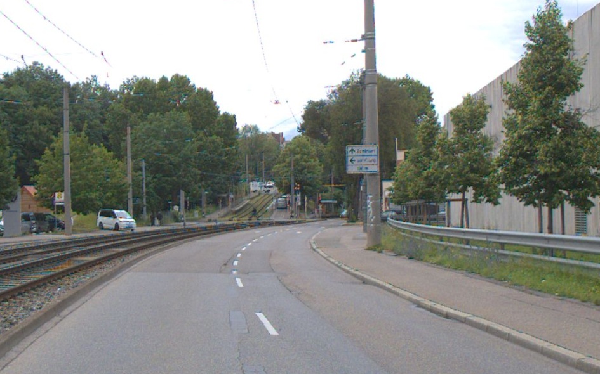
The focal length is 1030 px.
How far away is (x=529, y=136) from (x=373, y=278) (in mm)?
5586

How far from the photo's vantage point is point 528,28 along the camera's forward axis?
88.4ft

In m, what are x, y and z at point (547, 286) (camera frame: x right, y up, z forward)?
(4.44, -1.72, 19.05)

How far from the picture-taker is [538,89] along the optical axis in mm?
26738

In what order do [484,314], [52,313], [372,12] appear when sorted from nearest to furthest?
1. [52,313]
2. [484,314]
3. [372,12]

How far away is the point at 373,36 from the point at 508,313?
25.0 meters

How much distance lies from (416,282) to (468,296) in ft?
13.0

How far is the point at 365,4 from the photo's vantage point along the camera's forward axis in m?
39.6

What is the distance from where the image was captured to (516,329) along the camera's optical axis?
45.1ft

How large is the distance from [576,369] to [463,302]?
677 centimetres

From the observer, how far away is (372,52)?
39635 millimetres

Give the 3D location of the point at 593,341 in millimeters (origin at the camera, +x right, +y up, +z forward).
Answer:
(3387, -1715, 12266)

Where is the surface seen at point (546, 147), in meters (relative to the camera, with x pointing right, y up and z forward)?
(5.97, 0.92, 25.78)

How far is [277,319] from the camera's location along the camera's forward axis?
15.4m

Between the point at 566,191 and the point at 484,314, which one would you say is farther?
the point at 566,191

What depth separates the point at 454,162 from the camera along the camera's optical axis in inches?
1474

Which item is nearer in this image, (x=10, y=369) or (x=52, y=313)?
(x=10, y=369)

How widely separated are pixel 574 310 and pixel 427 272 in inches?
400

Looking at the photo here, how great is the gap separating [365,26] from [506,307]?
79.7ft

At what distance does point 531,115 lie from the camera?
2609 centimetres

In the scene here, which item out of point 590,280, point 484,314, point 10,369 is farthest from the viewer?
point 590,280

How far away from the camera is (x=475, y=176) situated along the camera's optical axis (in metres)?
36.9

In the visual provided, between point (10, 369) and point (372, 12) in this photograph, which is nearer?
point (10, 369)
